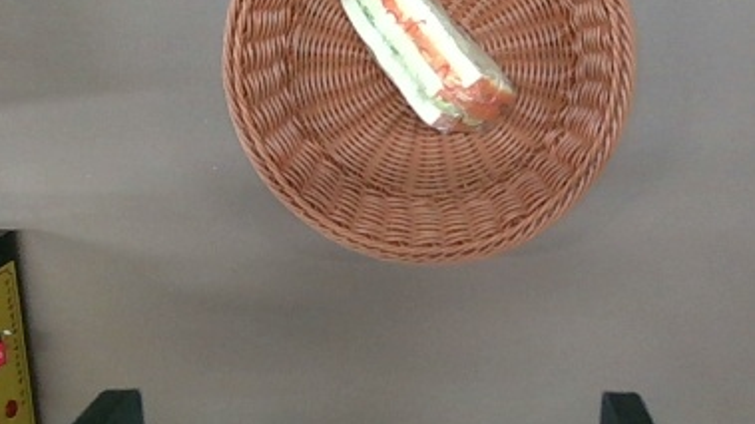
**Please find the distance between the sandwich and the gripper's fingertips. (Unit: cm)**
Straight-line range from the fingertips to the sandwich: 36 cm.

